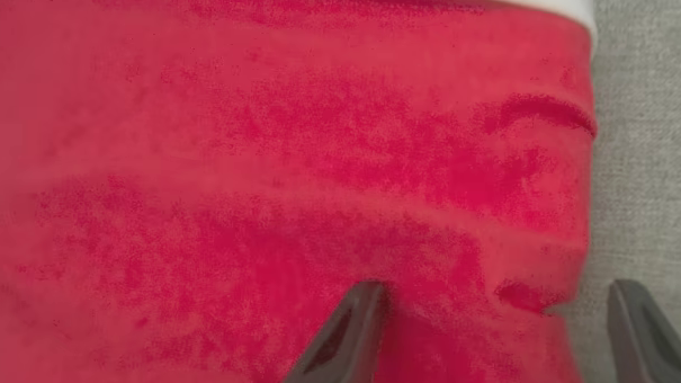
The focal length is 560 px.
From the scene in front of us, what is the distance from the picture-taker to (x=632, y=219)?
0.347ft

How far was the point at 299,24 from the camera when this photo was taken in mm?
131

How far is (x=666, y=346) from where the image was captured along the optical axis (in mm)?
76

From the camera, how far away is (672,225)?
0.101 metres

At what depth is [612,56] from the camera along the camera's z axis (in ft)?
0.407

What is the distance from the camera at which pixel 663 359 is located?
7.5cm

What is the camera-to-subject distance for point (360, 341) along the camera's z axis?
89 mm

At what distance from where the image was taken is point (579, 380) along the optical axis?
0.091m

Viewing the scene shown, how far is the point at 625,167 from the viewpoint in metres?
0.111
